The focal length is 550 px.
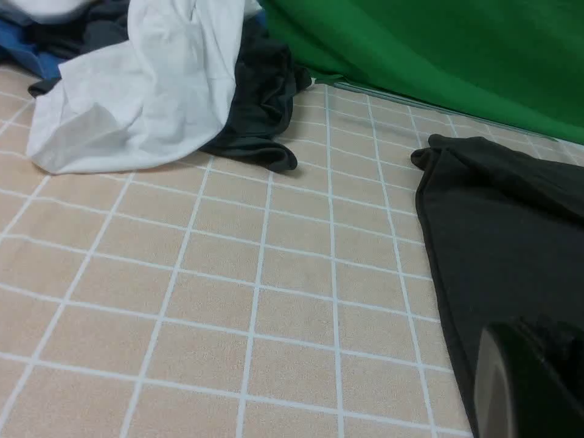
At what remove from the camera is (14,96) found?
44.6 centimetres

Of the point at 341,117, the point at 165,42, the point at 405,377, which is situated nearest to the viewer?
the point at 405,377

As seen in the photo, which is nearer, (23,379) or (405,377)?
(23,379)

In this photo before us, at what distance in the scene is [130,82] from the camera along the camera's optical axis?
1.383 feet

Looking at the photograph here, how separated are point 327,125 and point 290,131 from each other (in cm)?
4.6

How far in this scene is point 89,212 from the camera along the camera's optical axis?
35.1cm

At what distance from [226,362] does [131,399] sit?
0.161 ft

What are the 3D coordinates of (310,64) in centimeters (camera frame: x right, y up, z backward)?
(2.2, 18.1, -64.4)

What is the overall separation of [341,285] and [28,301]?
17.6 cm

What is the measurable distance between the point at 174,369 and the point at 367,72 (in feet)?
1.534

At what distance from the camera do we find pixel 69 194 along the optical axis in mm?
361

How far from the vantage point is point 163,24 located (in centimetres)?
44.3

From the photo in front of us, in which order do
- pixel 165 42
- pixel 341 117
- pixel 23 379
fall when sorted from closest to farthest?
pixel 23 379
pixel 165 42
pixel 341 117

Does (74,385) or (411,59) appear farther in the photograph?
(411,59)

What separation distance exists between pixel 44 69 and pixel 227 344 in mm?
306

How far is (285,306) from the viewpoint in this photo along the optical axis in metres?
0.322

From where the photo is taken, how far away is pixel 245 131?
46.7 centimetres

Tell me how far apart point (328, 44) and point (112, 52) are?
27.1cm

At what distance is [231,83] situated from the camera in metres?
0.460

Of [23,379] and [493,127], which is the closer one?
[23,379]

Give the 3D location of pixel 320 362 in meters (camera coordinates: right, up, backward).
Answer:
(0.016, -0.077, -0.293)

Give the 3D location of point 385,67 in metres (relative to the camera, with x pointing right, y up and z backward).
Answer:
(0.108, 0.175, -0.634)

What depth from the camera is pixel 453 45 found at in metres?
0.627
